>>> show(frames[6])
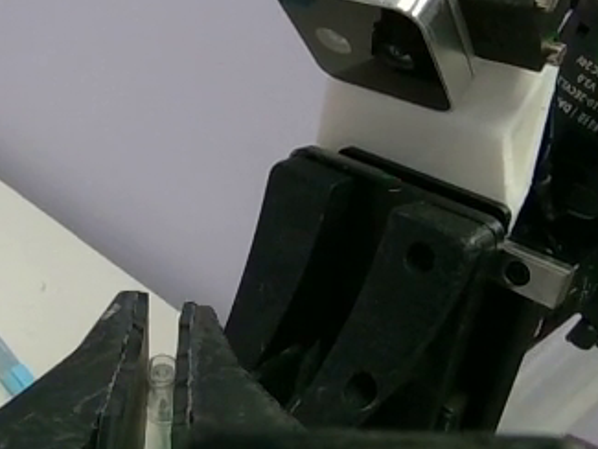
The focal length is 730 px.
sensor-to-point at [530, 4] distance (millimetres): 150
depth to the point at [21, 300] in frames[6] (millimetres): 681
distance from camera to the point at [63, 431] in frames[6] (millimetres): 78
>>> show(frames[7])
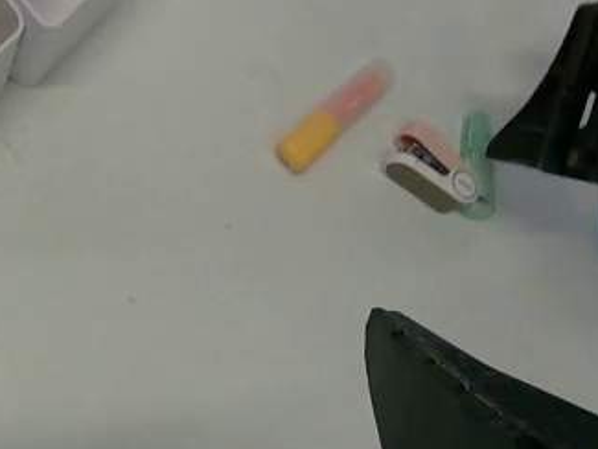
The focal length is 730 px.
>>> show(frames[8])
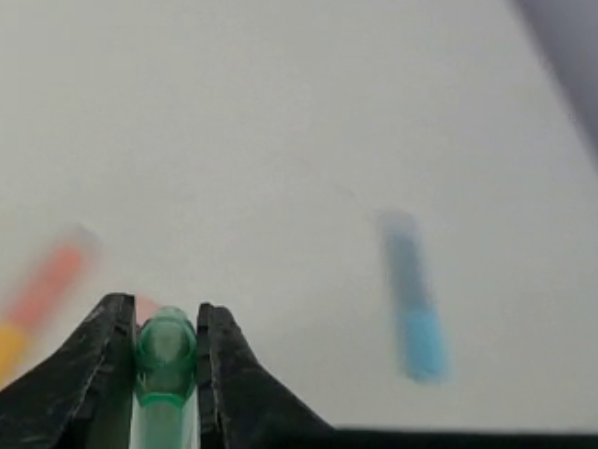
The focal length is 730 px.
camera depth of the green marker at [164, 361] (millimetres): 133
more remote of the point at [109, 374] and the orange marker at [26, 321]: orange marker at [26, 321]
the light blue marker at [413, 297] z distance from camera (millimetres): 515
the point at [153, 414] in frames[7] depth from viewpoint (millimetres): 399
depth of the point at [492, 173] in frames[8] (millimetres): 599
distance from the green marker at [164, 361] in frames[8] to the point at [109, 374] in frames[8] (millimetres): 33
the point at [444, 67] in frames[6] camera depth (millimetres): 163
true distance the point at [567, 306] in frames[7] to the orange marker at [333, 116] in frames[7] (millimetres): 232
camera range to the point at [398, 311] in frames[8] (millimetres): 508
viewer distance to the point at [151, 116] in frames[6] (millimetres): 821
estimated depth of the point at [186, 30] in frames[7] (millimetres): 474
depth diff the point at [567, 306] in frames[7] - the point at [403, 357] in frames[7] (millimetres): 441
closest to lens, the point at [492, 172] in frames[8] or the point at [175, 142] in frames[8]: point at [175, 142] in frames[8]
